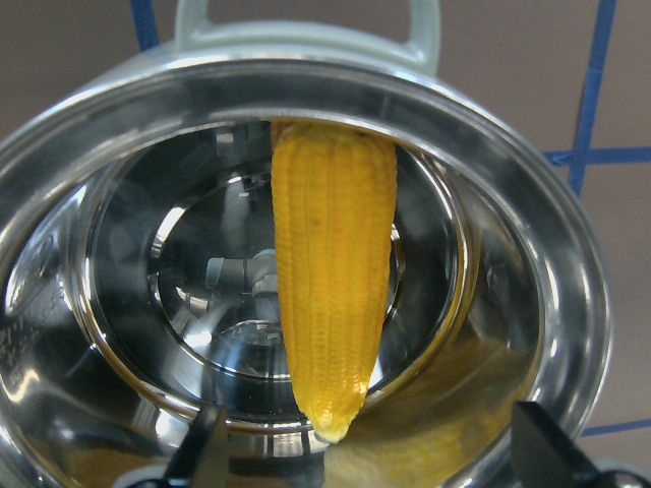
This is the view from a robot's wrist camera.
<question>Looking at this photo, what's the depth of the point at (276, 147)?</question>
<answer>Approximately 6.8 inches.</answer>
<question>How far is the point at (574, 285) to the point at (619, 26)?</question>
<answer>Approximately 7.0 inches.</answer>
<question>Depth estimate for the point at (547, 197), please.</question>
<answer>Approximately 5.7 inches.</answer>
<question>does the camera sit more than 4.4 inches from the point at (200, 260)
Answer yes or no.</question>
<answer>Yes.</answer>
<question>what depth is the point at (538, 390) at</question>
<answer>Approximately 7.6 inches.</answer>
